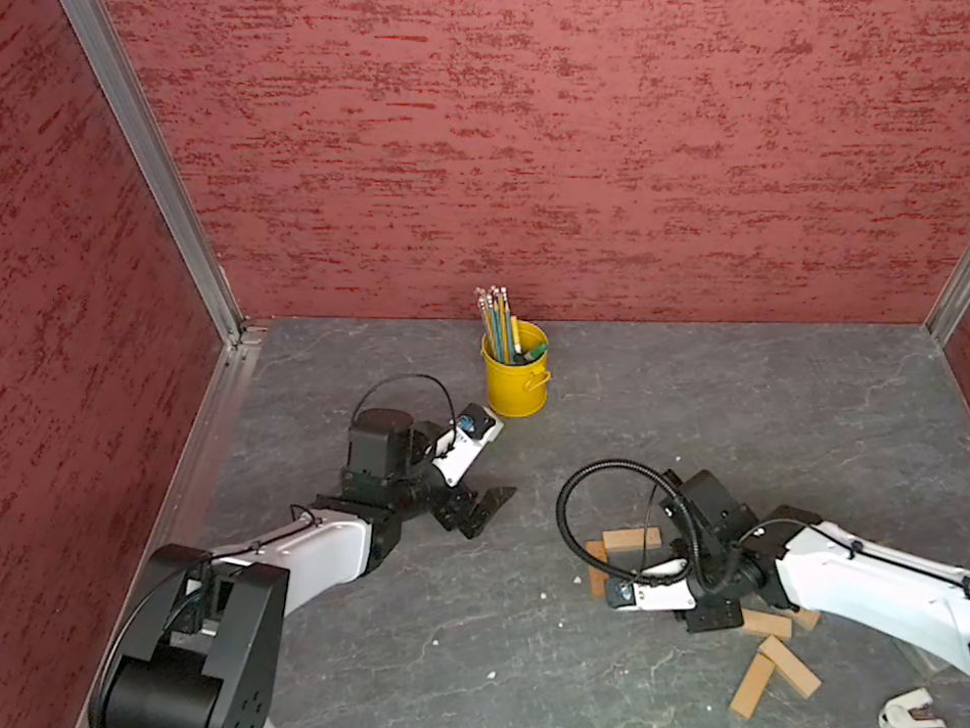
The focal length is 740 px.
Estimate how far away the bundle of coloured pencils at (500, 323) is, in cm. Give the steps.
Endpoints: (493, 284), (508, 362)
Physical size ≈ 11.3 cm
Size in pixels = √((508 − 493)² + (362 − 284)²) = 79 px
Depth = focal length × physical size ÷ size in pixels = 740 × 11.3 ÷ 79 = 105.8 cm
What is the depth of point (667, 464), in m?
1.071
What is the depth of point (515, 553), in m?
0.974
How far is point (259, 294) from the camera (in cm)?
123.4
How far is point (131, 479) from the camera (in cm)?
100.0
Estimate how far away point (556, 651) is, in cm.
89.2
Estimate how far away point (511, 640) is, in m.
0.902
